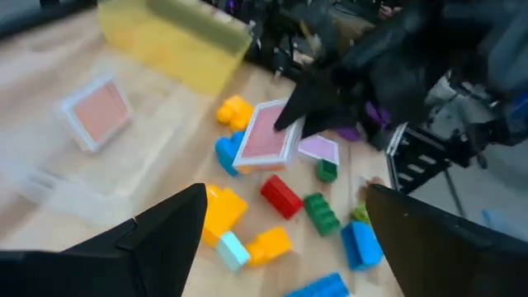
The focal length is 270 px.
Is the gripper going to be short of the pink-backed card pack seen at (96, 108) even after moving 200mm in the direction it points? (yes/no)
Yes.
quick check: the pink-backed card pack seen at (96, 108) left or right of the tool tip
left
